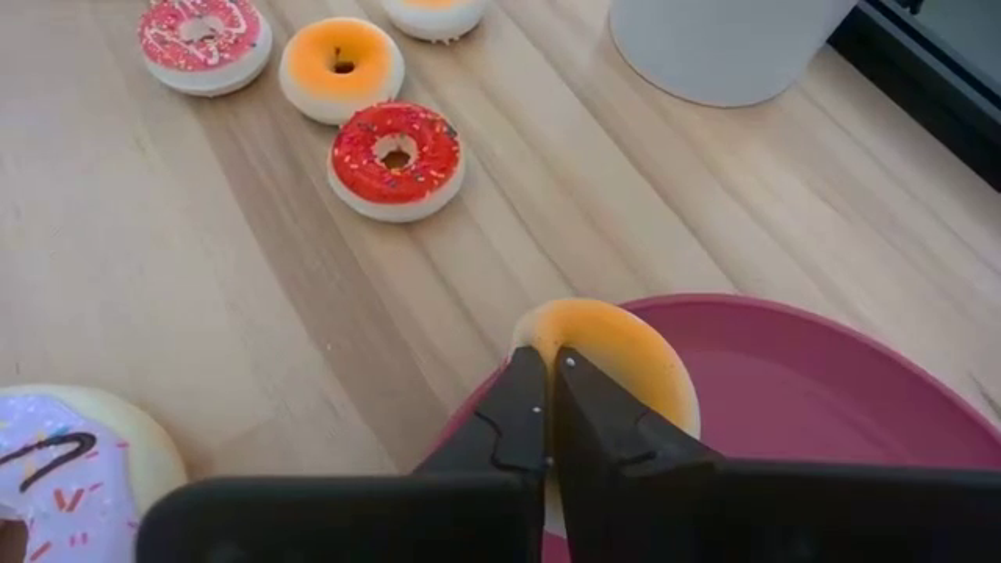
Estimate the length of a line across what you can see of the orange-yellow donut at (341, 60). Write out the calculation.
Actual size ≈ 4.7 cm
Opposite edges: (283, 93), (392, 42)
Size in pixels = √((392 − 283)² + (93 − 42)²) = 120 px
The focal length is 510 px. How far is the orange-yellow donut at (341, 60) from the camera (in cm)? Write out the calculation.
Depth = focal length × actual size ÷ size in pixels = 510 × 4.7 ÷ 120 = 20.0 cm
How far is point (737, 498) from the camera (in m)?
0.038
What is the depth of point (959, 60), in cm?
21.7
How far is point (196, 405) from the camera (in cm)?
16.1
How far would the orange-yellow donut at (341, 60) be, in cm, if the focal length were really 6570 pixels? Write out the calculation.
Depth = focal length × actual size ÷ size in pixels = 6570 × 4.7 ÷ 120 = 257.3 cm
